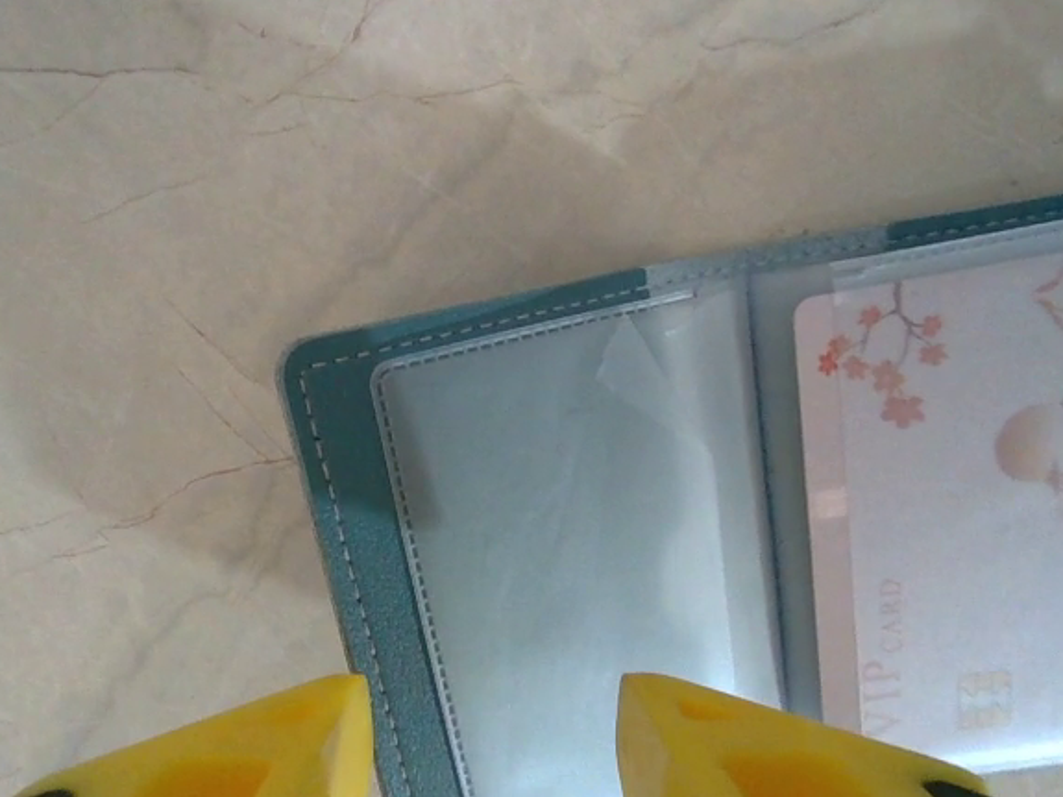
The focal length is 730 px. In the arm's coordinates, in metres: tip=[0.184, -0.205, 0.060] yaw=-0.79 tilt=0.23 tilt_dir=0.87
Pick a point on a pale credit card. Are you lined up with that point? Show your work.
Pale credit card: pixel (941, 527)
Where the gripper would land: (495, 602)
Offset right in the picture: about 0.073 m
Offset up in the picture: about 0.014 m
Picture right, in the arm's axes = (cos(yaw), sin(yaw)) = (cos(-0.79), sin(-0.79)) = (0.704, -0.710)
Picture up, in the arm's axes = (-sin(yaw), cos(yaw)) = (0.710, 0.704)
Move = offset right * picture right + offset up * picture up = 0.073 * (0.704, -0.710) + 0.014 * (0.710, 0.704) = (0.061, -0.042) m
Goal = tip + move = (0.184, -0.205) + (0.061, -0.042) = (0.245, -0.247) m
Distance to move = sqrt(0.061^2 + (-0.042)^2) = 0.074 m
Lined up (within 0.02 m)? 0.074 >= 0.02, so no
